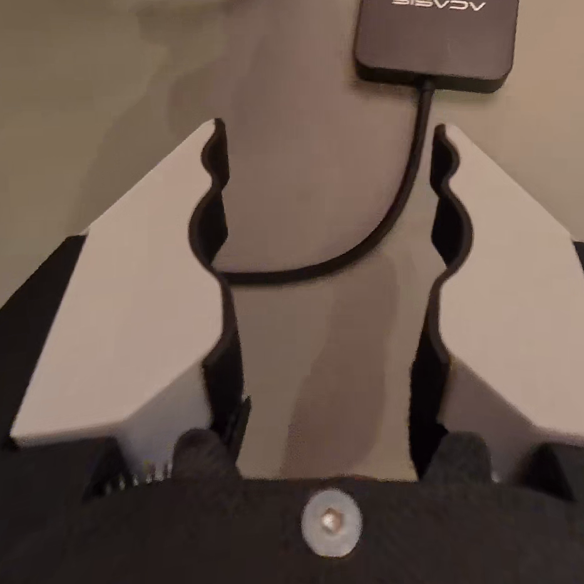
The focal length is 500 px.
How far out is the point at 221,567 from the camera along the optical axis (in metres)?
0.054

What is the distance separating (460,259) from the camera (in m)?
0.088

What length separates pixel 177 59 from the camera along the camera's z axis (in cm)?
20.5

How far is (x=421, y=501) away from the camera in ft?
0.186

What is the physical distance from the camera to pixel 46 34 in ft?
0.712

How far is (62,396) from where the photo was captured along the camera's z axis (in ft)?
0.237
